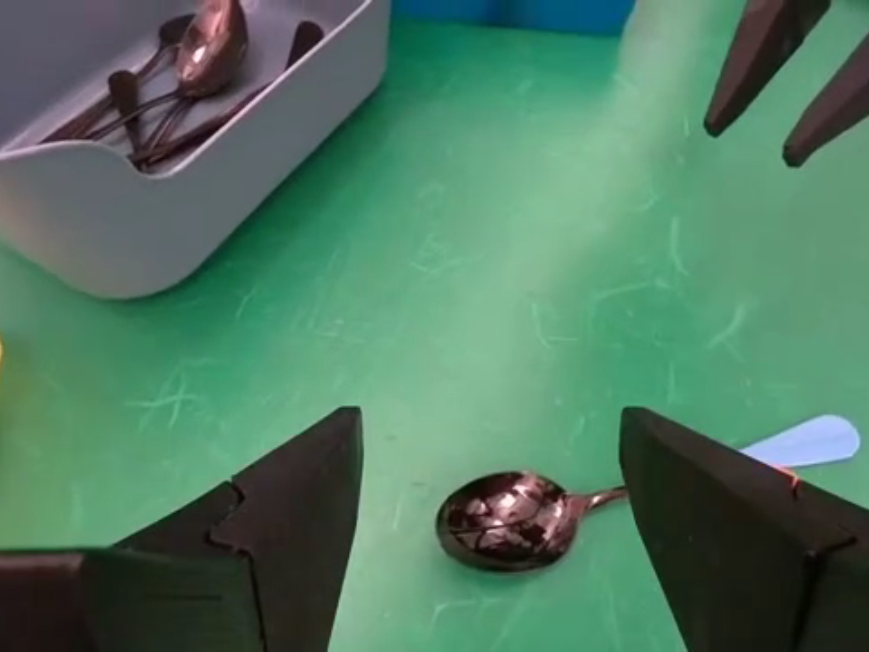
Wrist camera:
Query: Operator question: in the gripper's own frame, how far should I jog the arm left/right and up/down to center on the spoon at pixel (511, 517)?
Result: 1.7 centimetres to the right, 8.5 centimetres down
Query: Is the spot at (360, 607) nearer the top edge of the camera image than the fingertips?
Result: No
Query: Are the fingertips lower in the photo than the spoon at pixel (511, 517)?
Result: No
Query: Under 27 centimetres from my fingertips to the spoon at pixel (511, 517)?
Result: Yes
